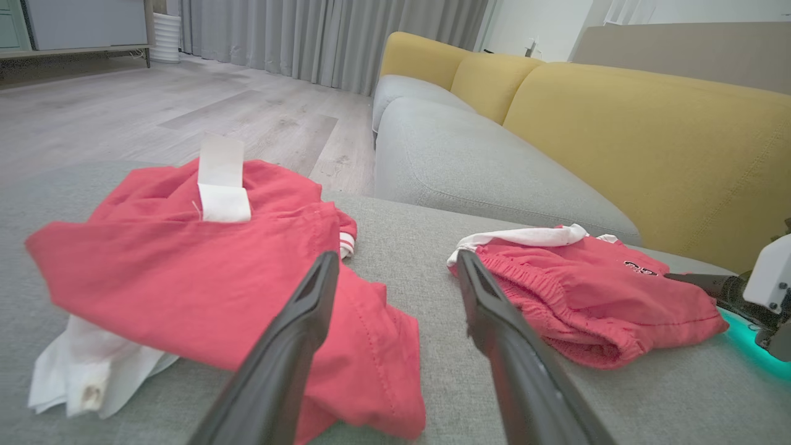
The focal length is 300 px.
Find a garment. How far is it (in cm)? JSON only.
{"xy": [608, 311], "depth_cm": 19.6}
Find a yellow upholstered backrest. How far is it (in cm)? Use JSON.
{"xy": [674, 143], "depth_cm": 67.4}
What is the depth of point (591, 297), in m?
0.194
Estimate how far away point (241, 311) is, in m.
0.134
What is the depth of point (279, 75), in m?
3.026
